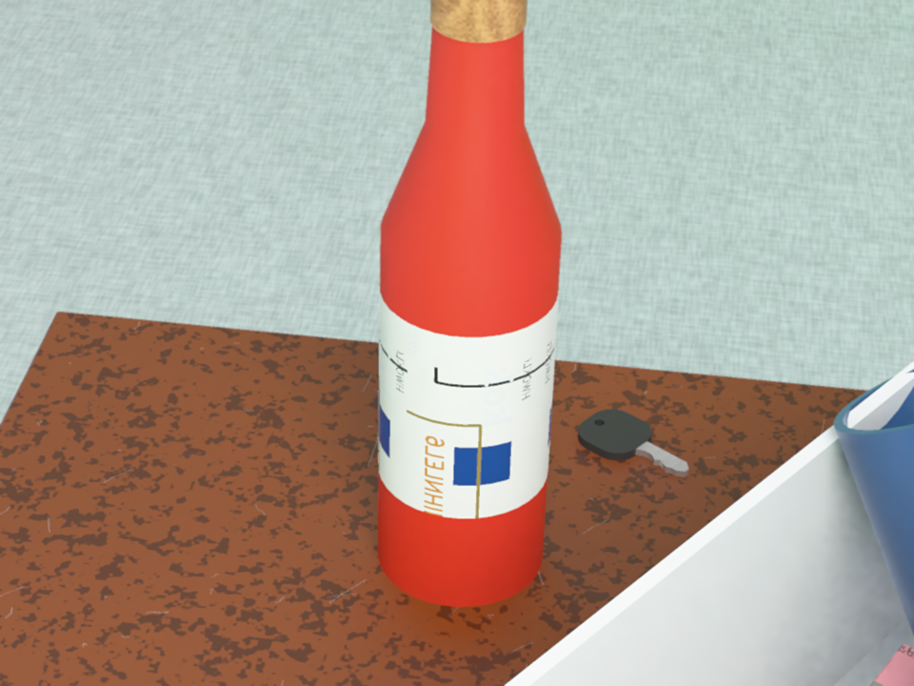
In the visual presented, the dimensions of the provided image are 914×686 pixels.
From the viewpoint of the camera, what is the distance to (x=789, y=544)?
2.319 ft

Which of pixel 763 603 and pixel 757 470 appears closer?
pixel 763 603

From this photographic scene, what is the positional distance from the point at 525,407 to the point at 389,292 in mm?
61

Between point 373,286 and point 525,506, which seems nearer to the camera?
point 525,506

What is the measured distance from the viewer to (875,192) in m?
2.617

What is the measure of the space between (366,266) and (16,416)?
1567 mm

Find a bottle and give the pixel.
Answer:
[467, 325]

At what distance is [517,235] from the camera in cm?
73.9

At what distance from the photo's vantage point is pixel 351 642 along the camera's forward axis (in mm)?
800

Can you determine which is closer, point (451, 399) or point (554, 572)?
point (451, 399)

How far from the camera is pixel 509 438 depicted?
2.558 ft

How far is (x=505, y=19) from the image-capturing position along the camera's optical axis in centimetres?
70.6

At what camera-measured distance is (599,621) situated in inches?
24.87

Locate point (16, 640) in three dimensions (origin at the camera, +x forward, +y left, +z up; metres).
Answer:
(0.796, 0.151, -0.102)

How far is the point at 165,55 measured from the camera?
284.6cm

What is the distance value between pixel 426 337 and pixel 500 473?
0.198 ft

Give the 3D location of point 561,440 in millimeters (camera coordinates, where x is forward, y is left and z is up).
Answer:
(899, -40, -38)

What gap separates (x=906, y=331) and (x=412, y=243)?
1.714 metres
